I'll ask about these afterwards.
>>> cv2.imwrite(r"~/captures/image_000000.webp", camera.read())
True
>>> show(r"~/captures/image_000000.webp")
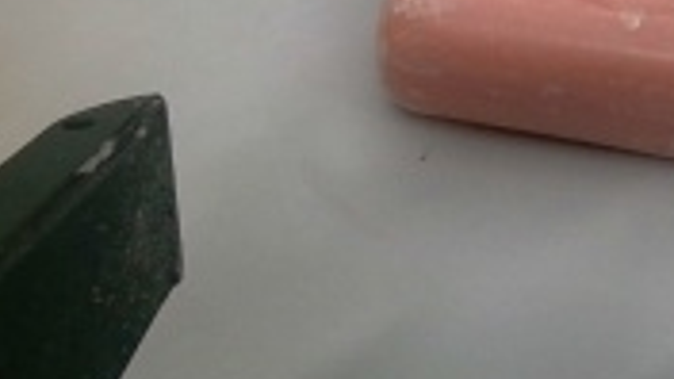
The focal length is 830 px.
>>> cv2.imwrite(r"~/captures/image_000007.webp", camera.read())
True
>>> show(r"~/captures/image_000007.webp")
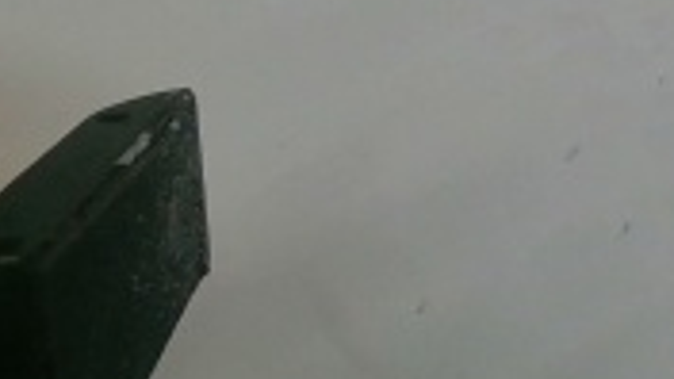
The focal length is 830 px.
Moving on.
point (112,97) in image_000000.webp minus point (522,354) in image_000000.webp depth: 0.026 meters.
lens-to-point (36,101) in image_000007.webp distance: 0.203 meters.
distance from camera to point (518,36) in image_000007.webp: 0.215 meters.
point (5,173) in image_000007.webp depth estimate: 0.192 meters.
